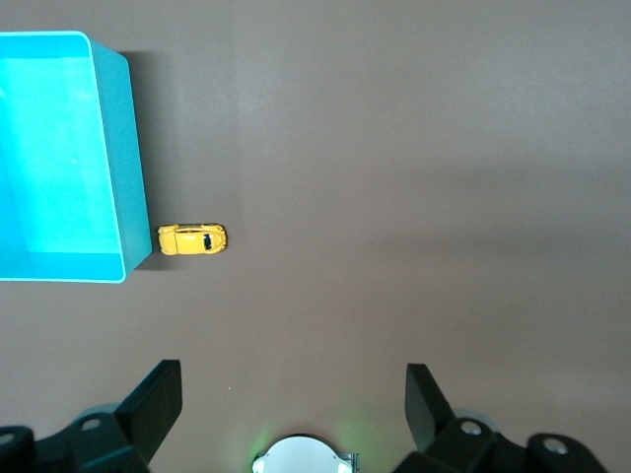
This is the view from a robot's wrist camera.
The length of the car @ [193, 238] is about 11 centimeters.
